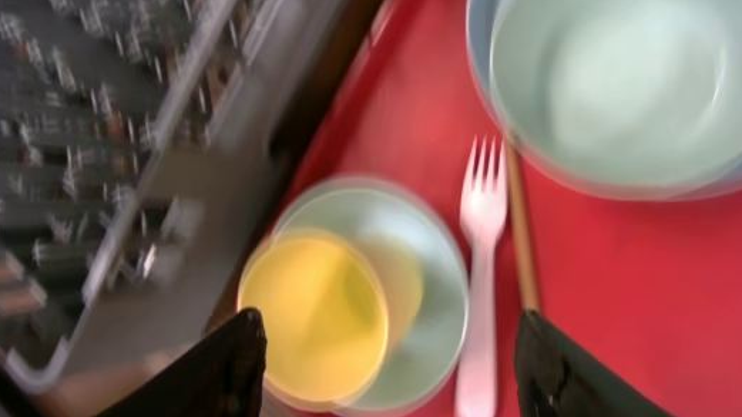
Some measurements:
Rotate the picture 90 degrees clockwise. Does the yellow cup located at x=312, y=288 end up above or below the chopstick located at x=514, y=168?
above

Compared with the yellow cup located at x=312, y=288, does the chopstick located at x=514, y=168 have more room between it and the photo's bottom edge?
yes

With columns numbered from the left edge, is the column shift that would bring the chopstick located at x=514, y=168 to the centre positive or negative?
negative

